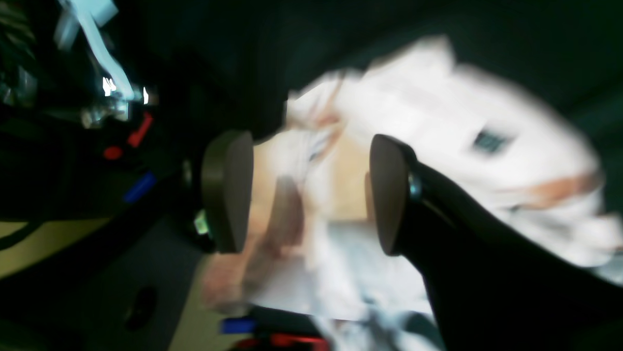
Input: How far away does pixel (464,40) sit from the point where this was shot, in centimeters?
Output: 22.9 cm.
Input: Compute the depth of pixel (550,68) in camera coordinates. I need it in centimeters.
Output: 20.4 cm.
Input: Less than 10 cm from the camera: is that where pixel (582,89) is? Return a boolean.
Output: False
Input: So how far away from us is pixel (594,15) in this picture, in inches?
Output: 7.5 in.
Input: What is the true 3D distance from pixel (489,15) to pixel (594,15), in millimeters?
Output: 63 mm.
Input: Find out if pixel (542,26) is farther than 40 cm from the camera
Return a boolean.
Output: False
